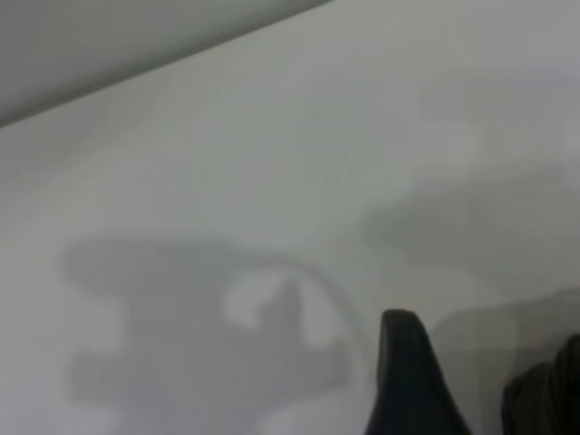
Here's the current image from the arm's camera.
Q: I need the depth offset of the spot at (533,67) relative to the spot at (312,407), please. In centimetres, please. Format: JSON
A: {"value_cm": 6.7}
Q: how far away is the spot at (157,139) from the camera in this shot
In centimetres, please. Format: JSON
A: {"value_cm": 34.1}
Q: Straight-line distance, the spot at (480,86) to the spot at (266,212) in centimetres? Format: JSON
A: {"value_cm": 17.3}
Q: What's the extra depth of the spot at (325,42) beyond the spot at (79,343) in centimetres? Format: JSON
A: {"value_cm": 6.3}
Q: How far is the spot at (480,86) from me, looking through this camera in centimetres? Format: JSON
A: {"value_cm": 38.2}
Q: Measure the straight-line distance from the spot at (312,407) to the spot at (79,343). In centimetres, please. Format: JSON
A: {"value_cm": 13.6}
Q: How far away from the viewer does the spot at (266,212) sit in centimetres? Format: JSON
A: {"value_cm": 34.3}
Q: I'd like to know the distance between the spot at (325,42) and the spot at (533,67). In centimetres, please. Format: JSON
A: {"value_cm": 14.7}
